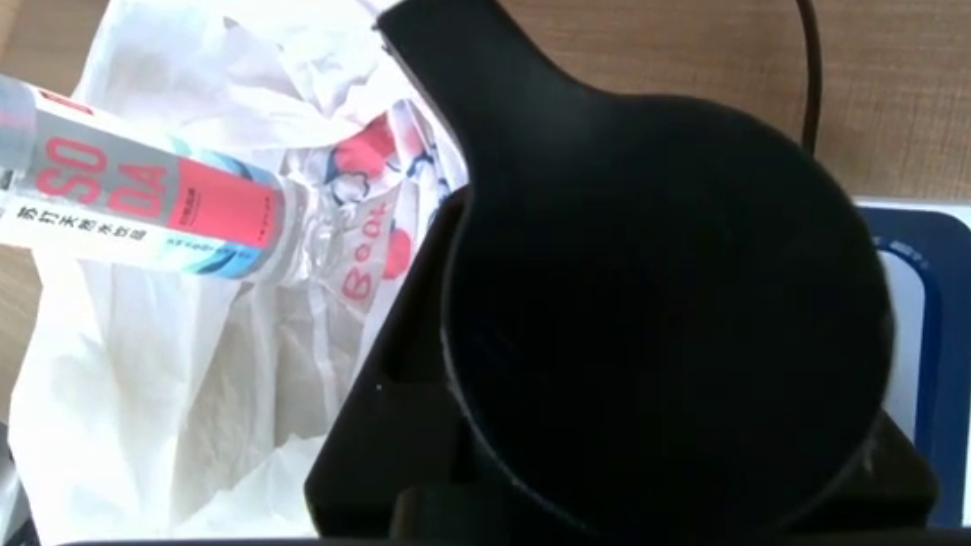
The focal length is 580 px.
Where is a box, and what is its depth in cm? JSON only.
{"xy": [936, 324], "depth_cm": 14.7}
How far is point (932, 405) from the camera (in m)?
0.146
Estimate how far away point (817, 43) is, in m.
0.234
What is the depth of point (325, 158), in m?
0.329
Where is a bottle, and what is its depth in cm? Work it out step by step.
Pixel: (113, 181)
Opposite edges: (104, 260), (126, 124)
Apparent size = √((126 − 104)² + (260 − 124)²) = 138 px
Actual size ≈ 5.3 cm
Distance from the camera = focal length × actual size ÷ apparent size = 580 × 5.3 ÷ 138 = 22.3 cm
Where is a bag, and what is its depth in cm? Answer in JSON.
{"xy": [149, 396], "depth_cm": 31.5}
